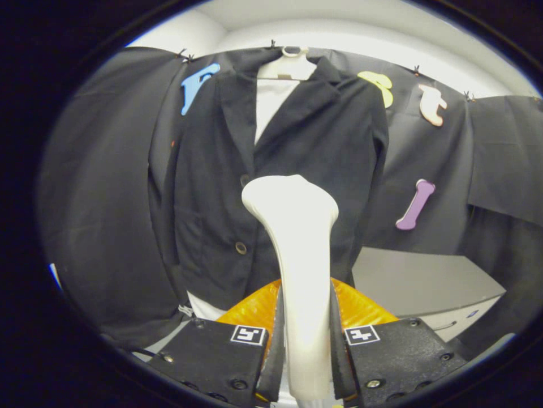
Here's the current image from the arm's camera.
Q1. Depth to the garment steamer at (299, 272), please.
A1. 11.6 cm

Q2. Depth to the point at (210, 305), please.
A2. 35.1 cm

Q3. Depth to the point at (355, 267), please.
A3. 37.3 cm

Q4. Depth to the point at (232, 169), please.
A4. 28.6 cm

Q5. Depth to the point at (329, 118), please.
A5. 25.6 cm

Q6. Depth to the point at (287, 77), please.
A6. 27.3 cm

